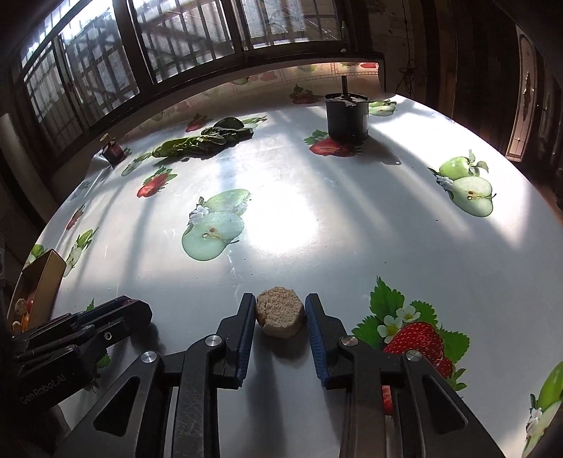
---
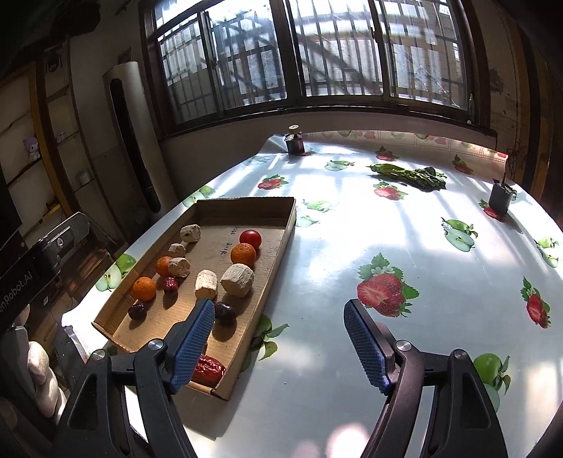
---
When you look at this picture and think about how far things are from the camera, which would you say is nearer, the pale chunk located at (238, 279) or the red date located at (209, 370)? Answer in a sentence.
The closer one is the red date.
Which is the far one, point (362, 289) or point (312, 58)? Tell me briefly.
Probably point (312, 58).
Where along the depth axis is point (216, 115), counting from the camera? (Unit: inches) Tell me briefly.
Roughly 59.3 inches.
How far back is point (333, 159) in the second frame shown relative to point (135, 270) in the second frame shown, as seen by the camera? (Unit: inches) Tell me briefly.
12.4 inches, approximately.
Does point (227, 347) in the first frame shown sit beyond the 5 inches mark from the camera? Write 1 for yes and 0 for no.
0
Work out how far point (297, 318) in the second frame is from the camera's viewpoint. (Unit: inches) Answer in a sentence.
The camera is 8.4 inches from point (297, 318) in the second frame.
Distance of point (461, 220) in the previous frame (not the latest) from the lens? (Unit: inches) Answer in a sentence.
Its depth is about 5.5 inches.
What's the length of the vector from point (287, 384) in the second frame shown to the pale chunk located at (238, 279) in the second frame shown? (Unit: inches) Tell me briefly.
About 4.7 inches, straight-line.
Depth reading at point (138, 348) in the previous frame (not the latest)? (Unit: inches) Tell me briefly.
Around 4.9 inches.
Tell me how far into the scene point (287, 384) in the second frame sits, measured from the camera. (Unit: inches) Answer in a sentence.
It's about 6.3 inches away.
